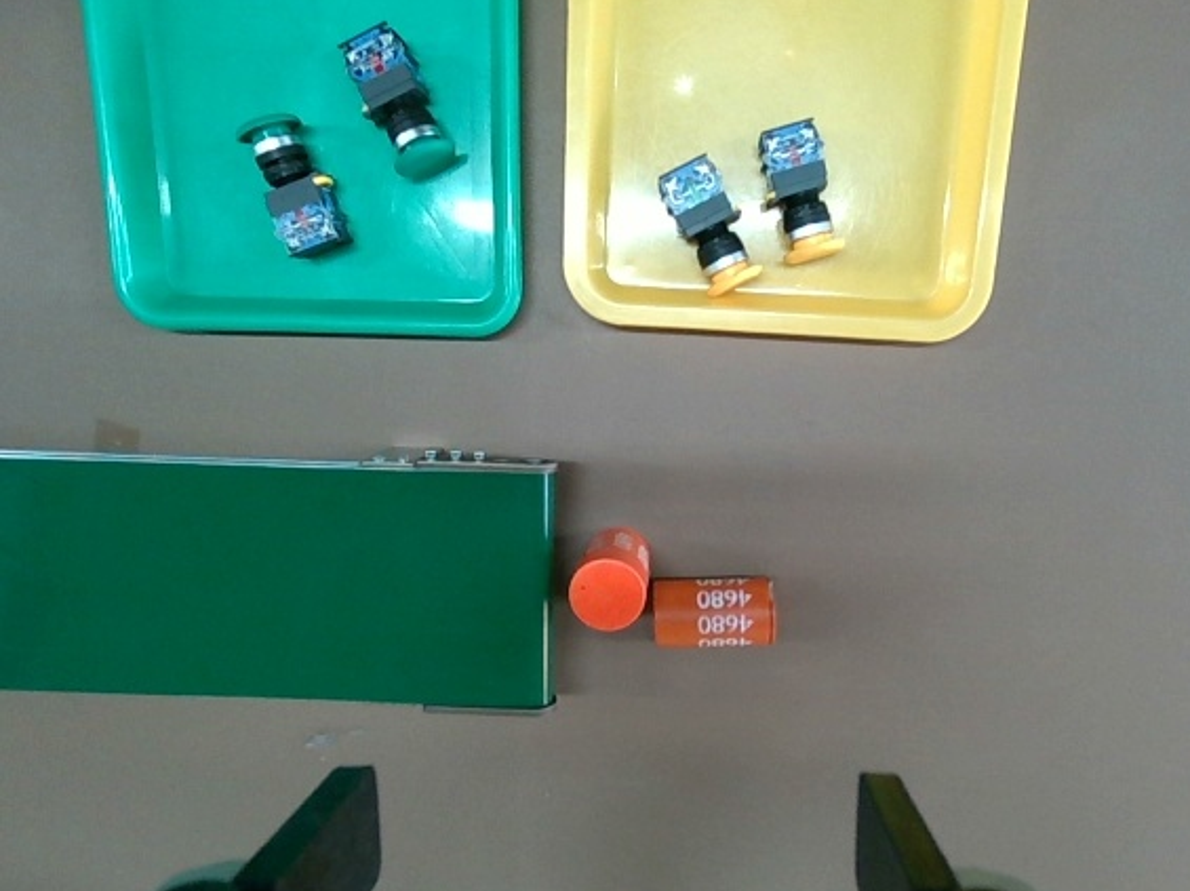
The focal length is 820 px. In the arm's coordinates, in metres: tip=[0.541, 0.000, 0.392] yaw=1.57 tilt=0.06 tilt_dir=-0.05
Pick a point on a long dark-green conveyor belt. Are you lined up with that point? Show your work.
Long dark-green conveyor belt: at (276, 580)
Where the gripper would land: (659, 483)
Error right in the image ≈ -0.232 m
Error up in the image ≈ -0.045 m
Image right, in the arm's axes = (cos(yaw), sin(yaw)) = (cos(1.57), sin(1.57)) = (0.001, 1.000)
Image up, in the arm's axes = (-sin(yaw), cos(yaw)) = (-1.000, 0.001)
Move = error right × image right + error up × image up = -0.232 × (0.001, 1.000) + (-0.045) × (-1.000, 0.001) = (0.045, -0.232) m
Target = tip + move = (0.541, 0.000) + (0.045, -0.232) = (0.586, -0.232) m
Length of the move = √(0.045² + (-0.232)²) = 0.236 m
Lined up (within 0.02 m)? 0.236 ≥ 0.02, so no
